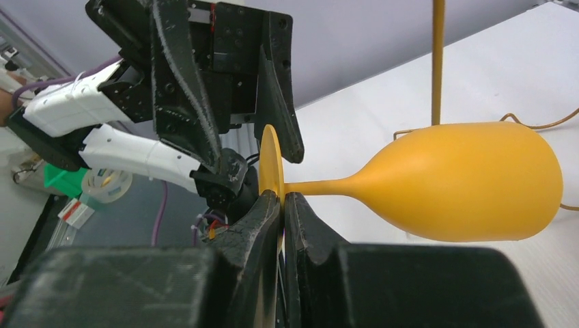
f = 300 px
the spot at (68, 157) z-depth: 46 centimetres
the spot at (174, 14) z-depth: 19 centimetres
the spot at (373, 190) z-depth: 17 centimetres
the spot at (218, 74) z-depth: 23 centimetres
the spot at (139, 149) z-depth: 46 centimetres
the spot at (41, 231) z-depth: 220 centimetres
